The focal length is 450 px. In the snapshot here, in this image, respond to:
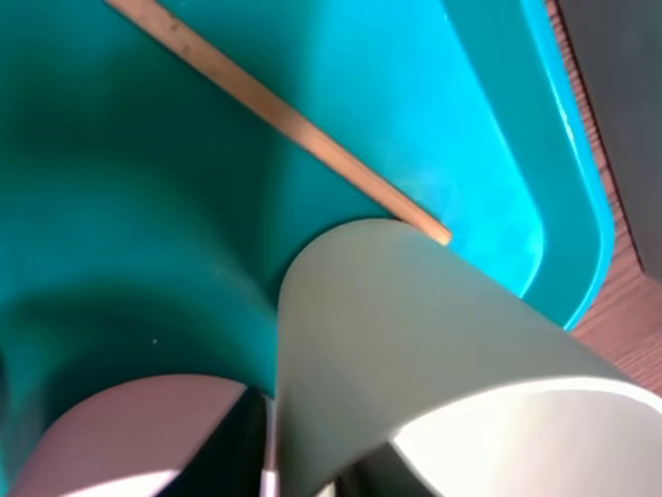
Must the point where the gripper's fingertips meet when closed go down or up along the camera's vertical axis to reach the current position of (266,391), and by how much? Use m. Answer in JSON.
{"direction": "down", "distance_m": 0.020}

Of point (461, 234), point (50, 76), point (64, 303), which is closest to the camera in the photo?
point (50, 76)

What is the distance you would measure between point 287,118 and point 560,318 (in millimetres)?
128

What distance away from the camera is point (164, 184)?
0.389 feet

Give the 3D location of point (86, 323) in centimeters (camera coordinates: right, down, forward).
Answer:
(-7.6, 2.3, 13.3)

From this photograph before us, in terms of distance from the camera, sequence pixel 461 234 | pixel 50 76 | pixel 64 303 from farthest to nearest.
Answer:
pixel 461 234 → pixel 64 303 → pixel 50 76

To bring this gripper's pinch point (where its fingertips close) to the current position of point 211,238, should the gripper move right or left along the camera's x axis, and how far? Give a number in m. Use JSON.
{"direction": "left", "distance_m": 0.028}

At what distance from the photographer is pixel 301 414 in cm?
8.8

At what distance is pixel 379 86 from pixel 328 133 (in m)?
0.02

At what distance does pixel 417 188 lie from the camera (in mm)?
142

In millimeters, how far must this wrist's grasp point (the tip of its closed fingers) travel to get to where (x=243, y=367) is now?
69

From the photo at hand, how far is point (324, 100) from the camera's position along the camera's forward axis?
0.12 m

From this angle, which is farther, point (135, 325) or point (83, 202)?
point (135, 325)

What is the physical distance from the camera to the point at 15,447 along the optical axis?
14.9 cm

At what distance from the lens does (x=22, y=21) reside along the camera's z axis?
0.305ft

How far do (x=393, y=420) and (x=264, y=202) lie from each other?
0.249 ft

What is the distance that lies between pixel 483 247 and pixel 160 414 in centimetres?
12.0

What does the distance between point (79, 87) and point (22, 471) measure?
0.388 feet

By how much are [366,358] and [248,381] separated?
8.7 centimetres

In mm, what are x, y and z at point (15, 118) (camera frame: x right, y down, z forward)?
(-75, -31, 101)

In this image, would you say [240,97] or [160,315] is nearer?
[240,97]

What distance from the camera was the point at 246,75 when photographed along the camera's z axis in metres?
0.11

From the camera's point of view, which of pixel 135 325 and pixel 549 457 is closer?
pixel 549 457

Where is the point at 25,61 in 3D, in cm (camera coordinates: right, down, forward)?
(-6.9, -4.2, 9.6)

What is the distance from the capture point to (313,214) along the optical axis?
0.446ft

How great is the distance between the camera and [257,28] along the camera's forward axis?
4.19 inches

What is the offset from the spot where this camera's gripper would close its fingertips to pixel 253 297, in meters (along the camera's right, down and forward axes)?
(-0.018, -0.018, 0.050)
